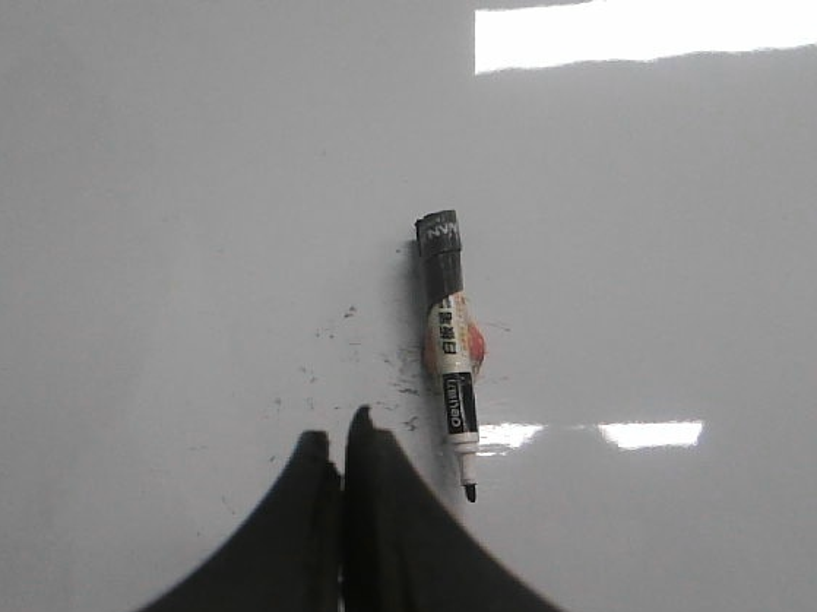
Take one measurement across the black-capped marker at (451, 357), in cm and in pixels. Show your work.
Actual size: about 13.6 cm
Edge pixels: (432, 213), (470, 500)
Size in pixels = sqrt((470 - 432)^2 + (500 - 213)^2) = 290 px
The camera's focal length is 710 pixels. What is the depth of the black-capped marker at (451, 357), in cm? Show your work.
Distance = focal length * actual size / size in pixels = 710 * 13.6 / 290 = 33.3 cm
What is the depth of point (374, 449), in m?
0.111
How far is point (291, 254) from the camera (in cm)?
37.6
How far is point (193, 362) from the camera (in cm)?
36.5
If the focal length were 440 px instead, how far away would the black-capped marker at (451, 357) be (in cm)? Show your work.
Distance = focal length * actual size / size in pixels = 440 * 13.6 / 290 = 20.6 cm
